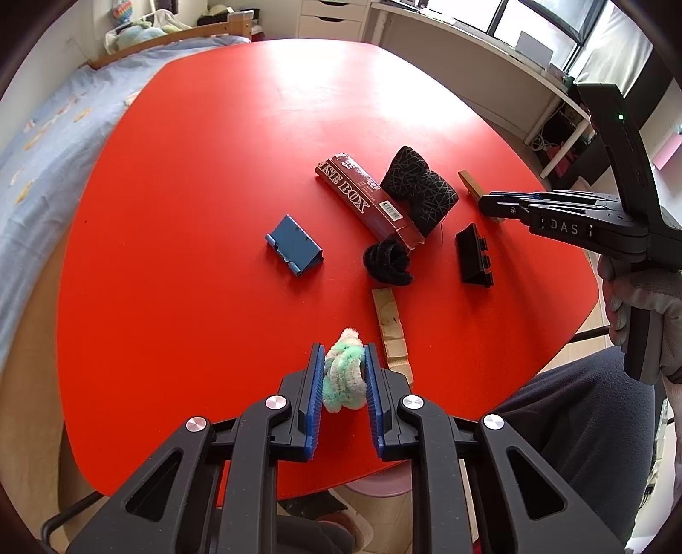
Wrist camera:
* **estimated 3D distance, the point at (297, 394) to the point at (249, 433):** 2.5 cm
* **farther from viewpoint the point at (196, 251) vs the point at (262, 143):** the point at (262, 143)
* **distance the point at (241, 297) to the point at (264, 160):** 11.7 cm
